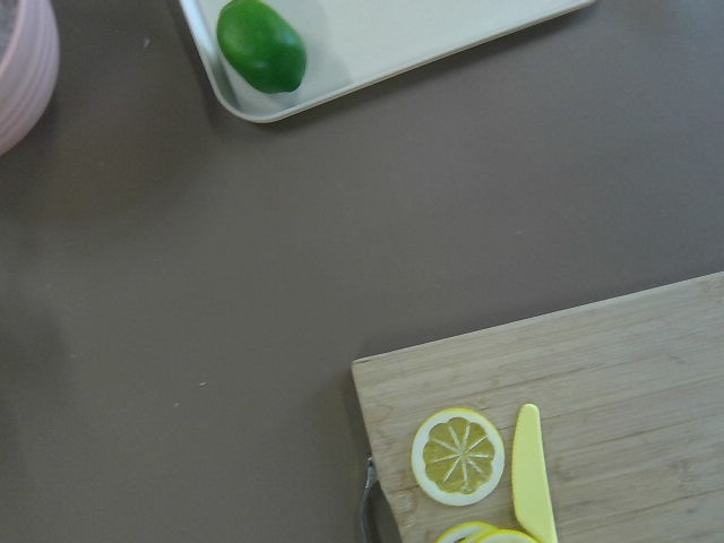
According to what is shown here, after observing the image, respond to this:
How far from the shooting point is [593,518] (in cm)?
32.4

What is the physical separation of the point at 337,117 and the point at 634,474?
1.012ft

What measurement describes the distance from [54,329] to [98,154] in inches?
5.03

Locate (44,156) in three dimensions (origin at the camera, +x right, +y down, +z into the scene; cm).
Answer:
(-23.0, -8.5, 37.9)

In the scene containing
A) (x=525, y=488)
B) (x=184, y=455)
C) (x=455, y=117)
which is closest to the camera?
(x=525, y=488)

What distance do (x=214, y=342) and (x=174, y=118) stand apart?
0.17m

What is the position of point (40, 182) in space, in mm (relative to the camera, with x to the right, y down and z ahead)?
(-231, -66, 377)

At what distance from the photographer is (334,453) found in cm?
34.7

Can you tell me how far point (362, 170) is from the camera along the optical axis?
0.38 meters

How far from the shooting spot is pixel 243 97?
38.0 cm

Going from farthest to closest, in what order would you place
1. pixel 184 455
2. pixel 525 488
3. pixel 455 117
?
pixel 455 117 > pixel 184 455 > pixel 525 488

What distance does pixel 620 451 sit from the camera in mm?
331

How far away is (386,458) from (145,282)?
20.2cm

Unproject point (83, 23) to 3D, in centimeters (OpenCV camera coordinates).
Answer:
(-21.0, -18.9, 39.4)

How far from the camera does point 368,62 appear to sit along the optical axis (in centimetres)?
38.1

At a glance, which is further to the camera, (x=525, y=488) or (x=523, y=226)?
(x=523, y=226)

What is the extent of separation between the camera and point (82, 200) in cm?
37.4

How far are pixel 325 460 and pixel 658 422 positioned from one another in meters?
0.21

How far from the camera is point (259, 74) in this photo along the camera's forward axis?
346mm

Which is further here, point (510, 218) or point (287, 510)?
point (510, 218)

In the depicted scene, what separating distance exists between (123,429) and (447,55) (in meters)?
0.34

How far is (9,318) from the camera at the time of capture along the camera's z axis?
363mm
